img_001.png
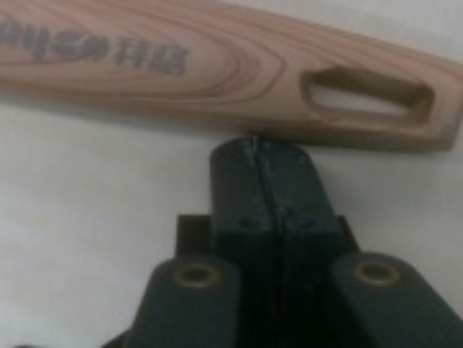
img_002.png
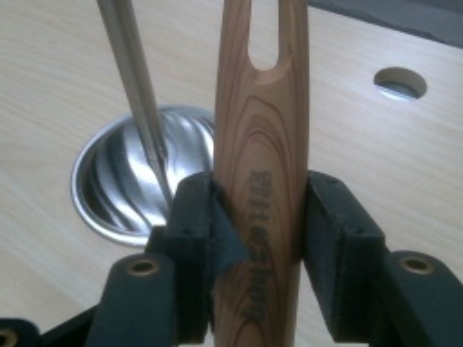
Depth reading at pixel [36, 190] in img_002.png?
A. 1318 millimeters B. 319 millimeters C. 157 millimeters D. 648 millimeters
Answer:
B.
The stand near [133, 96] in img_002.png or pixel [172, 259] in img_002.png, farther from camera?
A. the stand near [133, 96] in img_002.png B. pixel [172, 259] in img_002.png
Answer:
A.
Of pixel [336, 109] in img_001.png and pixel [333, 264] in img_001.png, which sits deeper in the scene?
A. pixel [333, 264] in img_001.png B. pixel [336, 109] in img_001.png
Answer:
B.
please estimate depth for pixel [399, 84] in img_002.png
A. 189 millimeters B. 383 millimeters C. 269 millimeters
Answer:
B.
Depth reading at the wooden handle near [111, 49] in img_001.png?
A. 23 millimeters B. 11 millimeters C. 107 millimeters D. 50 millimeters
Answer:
C.
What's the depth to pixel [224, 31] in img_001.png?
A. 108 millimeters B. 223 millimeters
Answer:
A.
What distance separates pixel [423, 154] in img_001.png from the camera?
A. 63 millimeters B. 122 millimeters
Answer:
B.
